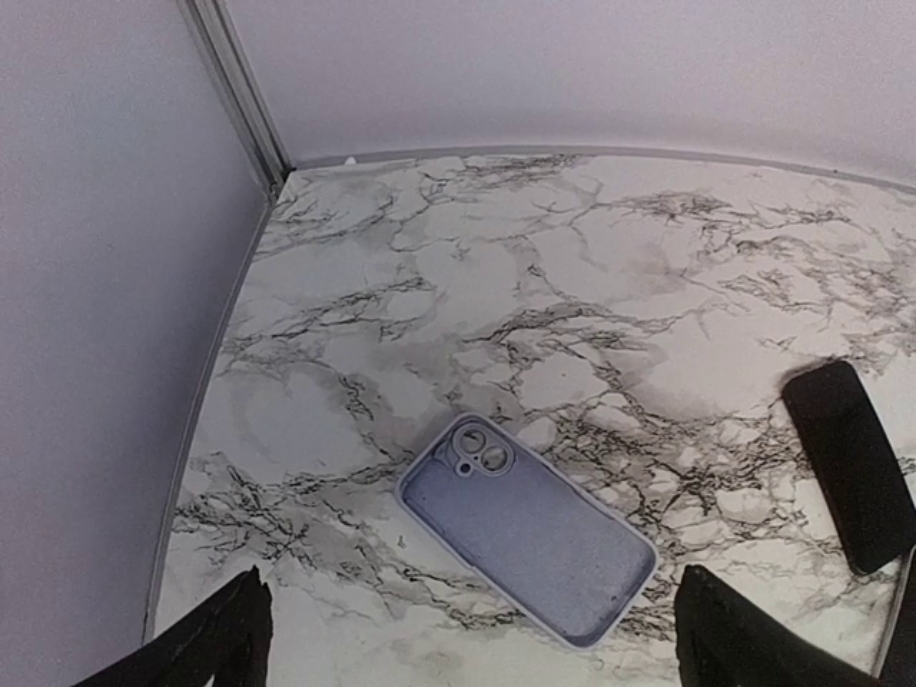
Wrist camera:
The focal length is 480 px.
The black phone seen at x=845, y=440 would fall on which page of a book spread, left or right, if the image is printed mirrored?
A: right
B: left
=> B
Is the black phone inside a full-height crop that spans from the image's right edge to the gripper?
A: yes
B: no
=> A
